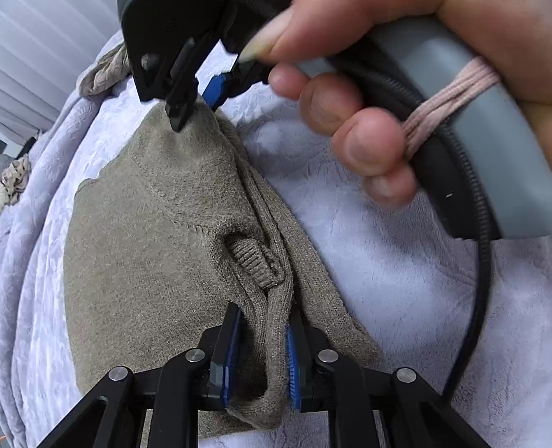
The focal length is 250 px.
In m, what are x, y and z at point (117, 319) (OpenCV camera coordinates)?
(-0.104, 0.061, 0.134)

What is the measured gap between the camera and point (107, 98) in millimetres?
461

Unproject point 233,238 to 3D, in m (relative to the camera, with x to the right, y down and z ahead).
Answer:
(-0.019, 0.006, 0.114)

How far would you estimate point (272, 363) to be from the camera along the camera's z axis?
88mm

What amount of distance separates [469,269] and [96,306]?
0.780 ft

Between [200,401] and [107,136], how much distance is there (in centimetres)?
43.7

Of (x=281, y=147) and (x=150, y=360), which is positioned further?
(x=281, y=147)

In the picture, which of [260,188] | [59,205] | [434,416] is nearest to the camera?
[434,416]

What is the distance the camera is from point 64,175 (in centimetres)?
42.3

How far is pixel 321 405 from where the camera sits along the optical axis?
60 millimetres

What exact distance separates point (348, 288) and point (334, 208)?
46mm

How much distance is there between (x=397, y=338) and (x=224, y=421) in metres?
0.095

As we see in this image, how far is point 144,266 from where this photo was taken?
0.465 ft

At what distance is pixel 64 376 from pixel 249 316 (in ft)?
1.104

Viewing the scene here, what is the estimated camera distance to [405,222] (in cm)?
12.2

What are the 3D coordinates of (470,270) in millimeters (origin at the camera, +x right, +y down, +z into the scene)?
(99, 21, 100)

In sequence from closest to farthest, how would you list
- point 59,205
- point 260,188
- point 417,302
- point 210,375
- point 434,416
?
1. point 434,416
2. point 210,375
3. point 417,302
4. point 260,188
5. point 59,205

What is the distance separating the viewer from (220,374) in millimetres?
66

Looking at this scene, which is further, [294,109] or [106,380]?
[294,109]

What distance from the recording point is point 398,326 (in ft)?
0.345

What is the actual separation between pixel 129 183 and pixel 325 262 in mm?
169

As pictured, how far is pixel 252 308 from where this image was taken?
10.2cm

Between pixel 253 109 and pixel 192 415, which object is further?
pixel 253 109
